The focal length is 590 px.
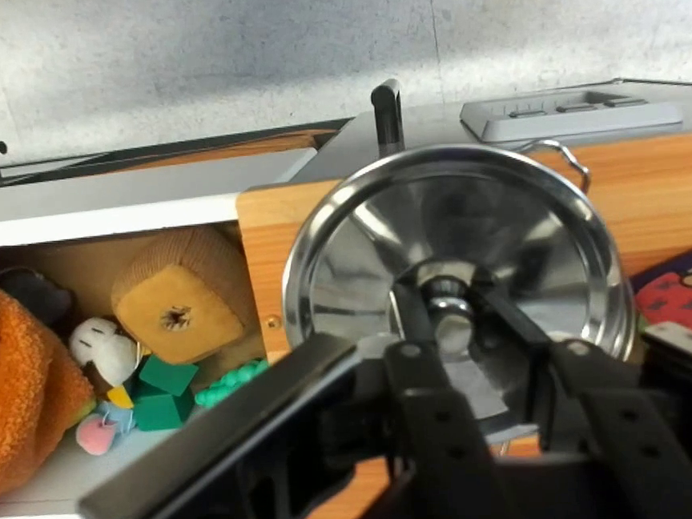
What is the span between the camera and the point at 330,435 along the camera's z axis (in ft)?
0.377

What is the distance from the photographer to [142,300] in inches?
12.50

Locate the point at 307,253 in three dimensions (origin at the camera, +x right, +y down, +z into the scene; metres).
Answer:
(-0.012, -0.002, 0.183)

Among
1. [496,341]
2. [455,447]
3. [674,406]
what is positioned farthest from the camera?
[496,341]

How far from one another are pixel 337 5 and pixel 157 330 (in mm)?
628

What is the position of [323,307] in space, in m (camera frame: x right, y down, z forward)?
(-0.007, 0.015, 0.187)

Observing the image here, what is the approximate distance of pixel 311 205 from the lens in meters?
0.259

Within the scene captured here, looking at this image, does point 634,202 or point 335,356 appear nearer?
point 335,356

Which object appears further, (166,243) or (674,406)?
(166,243)

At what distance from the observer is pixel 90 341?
35.9 cm

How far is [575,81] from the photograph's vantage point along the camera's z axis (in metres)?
0.811

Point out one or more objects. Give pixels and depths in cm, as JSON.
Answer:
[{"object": "lid", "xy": [364, 274], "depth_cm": 18.3}]

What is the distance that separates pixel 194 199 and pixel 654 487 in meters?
0.237

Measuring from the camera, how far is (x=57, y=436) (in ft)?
1.155

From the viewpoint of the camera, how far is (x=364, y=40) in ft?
2.700

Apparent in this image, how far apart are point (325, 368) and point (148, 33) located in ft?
2.765

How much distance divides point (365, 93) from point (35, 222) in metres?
0.627

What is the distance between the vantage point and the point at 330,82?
847 millimetres
